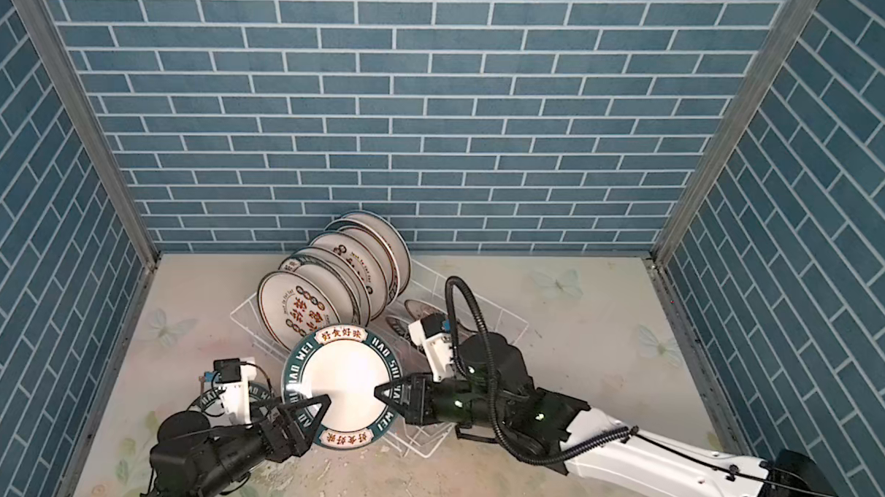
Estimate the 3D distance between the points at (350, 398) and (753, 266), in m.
0.770
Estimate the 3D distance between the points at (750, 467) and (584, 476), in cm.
16.0
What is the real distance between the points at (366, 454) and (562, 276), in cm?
60.8
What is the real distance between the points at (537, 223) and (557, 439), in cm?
73.5
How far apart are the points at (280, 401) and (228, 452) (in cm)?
12.8
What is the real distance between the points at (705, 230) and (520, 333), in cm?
50.3
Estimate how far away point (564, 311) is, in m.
1.159
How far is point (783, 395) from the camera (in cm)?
90.1
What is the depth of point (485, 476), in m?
0.909
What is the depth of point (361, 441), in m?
0.758
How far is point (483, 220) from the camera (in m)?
1.208
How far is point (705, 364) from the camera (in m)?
1.116
